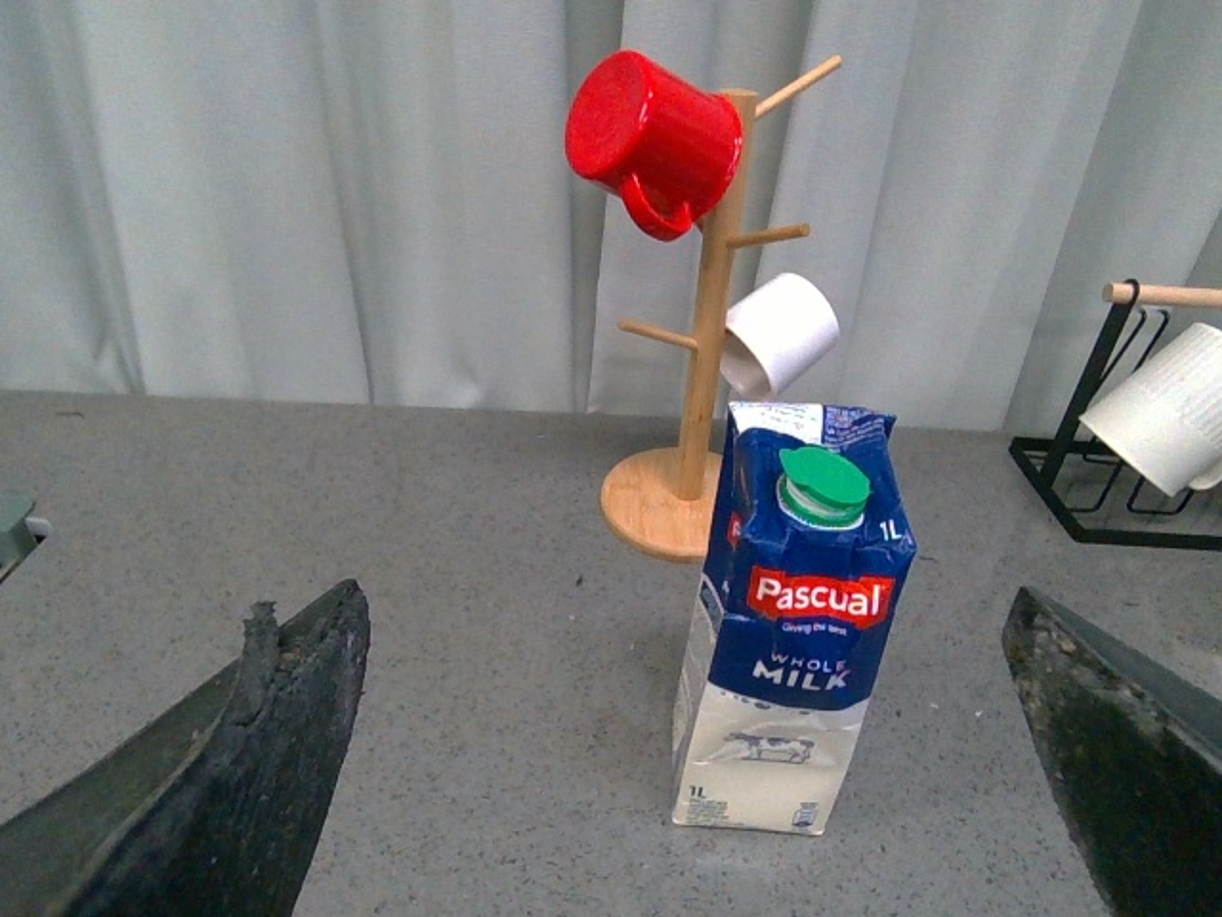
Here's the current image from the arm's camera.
Suppose a detector swapped the horizontal pixel positions of the cup and the red mug, with x growing rightward. Would the x-value it gives the red mug be too large or too small?
Options: too small | too large
too large
Were the red mug swapped with the cup, would the red mug move toward the right side of the frame?
Options: no | yes
yes
